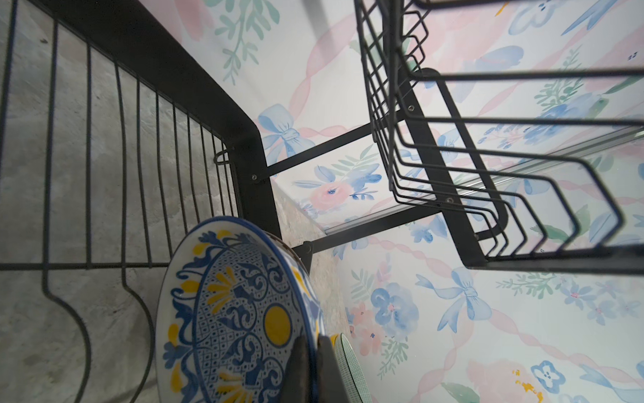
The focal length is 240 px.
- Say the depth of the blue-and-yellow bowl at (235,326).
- About 13.4 cm.
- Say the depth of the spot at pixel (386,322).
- About 72.1 cm.
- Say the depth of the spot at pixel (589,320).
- About 59.3 cm.
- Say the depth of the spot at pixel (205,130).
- About 28.6 cm.
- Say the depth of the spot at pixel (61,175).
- About 13.6 cm.
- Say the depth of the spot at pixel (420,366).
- About 66.0 cm.
